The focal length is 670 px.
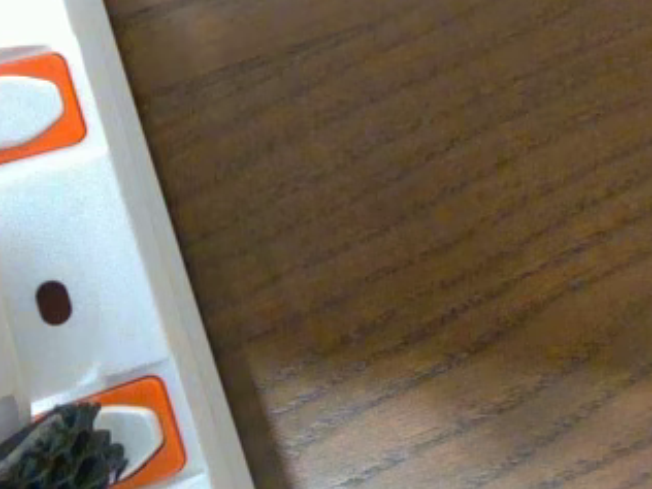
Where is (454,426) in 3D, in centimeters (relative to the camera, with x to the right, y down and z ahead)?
(2.3, 3.2, 12.2)

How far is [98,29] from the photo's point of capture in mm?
120

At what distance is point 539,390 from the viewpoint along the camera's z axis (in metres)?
0.119

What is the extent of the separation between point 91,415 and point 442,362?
2.33 inches

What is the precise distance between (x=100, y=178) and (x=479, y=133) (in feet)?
0.216

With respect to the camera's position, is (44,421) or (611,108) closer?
(44,421)

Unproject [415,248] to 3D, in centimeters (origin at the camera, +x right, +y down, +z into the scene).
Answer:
(1.6, 0.1, 12.2)

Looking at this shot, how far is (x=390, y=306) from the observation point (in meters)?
0.123

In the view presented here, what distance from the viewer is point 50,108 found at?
0.357 feet

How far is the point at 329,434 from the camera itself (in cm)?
12.5

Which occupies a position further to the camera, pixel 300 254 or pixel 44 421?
pixel 300 254

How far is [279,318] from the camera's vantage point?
126 millimetres

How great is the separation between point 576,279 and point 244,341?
61mm

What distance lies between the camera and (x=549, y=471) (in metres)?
0.119

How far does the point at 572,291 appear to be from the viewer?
0.386 ft

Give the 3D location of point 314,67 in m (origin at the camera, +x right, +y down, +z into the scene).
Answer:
(-0.002, -0.033, 0.123)

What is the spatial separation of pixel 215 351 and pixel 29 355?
33 millimetres

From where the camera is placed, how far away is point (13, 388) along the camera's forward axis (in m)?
0.094

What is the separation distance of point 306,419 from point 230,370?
0.66 inches

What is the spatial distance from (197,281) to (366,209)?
35mm
